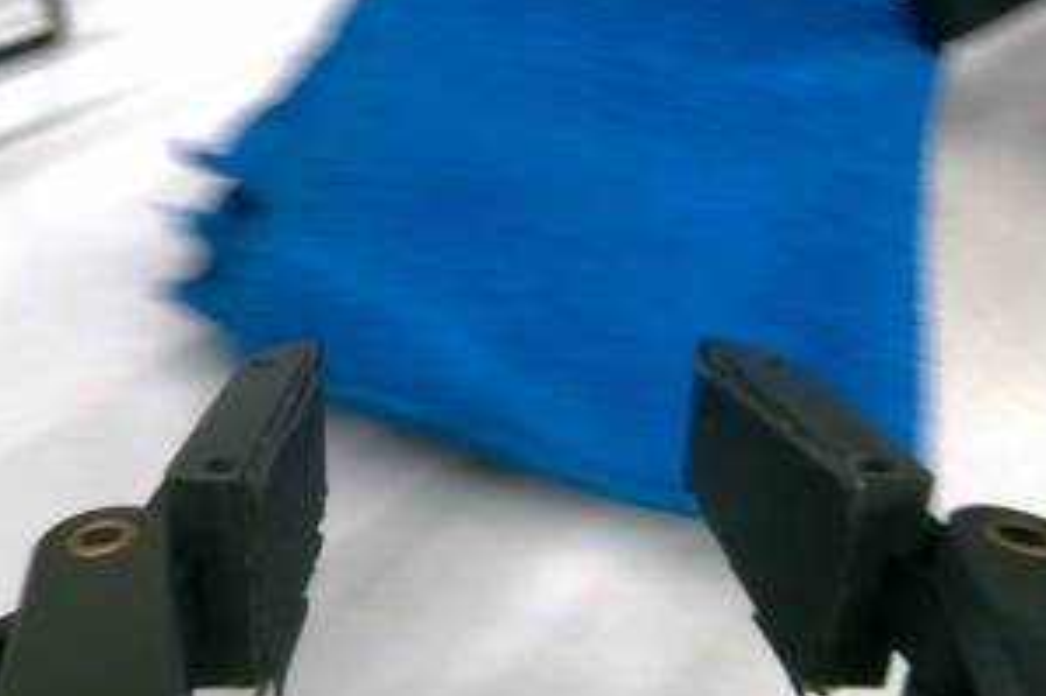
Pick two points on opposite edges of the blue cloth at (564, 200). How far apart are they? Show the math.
True span ≈ 15.8 cm
Edge pixels: (240, 139), (914, 266)
Apparent span = sqrt((914 - 240)^2 + (266 - 139)^2) = 686 px
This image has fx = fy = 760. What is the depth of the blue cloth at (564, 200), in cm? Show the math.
Distance from the camera = focal length * true span / apparent span = 760 * 15.8 / 686 = 17.5 cm
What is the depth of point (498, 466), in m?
0.157
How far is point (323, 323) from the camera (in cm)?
14.7
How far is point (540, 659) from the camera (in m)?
0.139
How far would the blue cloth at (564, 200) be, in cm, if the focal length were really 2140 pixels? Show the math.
Distance from the camera = focal length * true span / apparent span = 2140 * 15.8 / 686 = 49.3 cm
